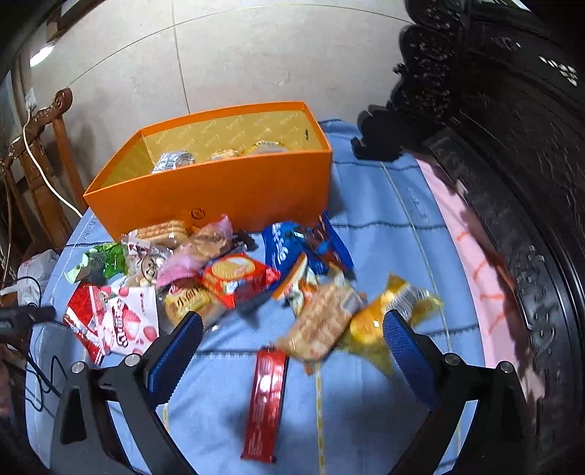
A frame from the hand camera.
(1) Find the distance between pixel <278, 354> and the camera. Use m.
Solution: about 0.195 m
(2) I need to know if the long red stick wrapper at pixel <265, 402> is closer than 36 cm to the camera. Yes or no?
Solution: yes
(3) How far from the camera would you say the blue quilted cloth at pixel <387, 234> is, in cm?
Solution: about 29.6 cm
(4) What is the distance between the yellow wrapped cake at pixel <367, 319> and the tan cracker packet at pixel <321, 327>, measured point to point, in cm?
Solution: about 4.5 cm
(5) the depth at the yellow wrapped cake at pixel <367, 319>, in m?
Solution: about 0.192 m
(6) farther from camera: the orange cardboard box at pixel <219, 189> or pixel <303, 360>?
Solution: the orange cardboard box at pixel <219, 189>
